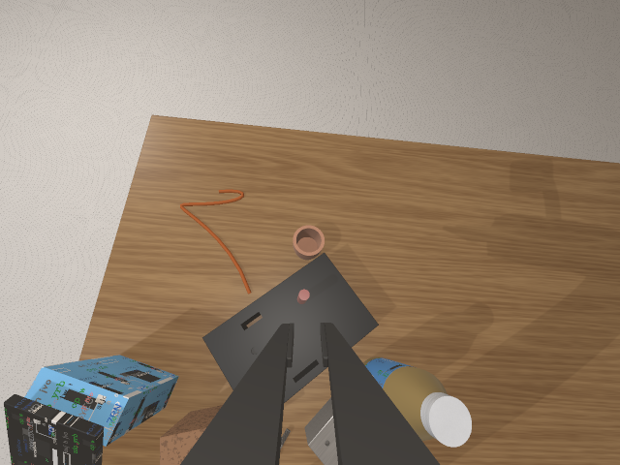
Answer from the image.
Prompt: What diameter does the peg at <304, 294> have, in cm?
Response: 1.1

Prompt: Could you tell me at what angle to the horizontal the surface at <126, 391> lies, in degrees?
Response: 89

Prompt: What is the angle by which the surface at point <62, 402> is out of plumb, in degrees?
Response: 90

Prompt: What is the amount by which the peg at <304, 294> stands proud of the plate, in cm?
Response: 4.5

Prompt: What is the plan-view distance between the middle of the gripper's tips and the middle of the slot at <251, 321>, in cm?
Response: 4.7

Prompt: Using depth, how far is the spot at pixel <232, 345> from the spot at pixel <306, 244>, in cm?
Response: 15.5

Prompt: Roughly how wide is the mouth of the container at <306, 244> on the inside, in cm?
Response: 3.2

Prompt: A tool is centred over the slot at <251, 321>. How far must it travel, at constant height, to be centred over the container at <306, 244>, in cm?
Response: 11.6

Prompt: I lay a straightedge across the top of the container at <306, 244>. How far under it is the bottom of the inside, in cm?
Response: 3.1

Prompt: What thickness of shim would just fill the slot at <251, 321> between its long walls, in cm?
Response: 0.8

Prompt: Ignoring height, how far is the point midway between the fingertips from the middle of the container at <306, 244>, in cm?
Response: 10.6

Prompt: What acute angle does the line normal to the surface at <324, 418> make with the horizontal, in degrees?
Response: 1

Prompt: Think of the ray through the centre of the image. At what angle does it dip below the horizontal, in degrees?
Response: 71

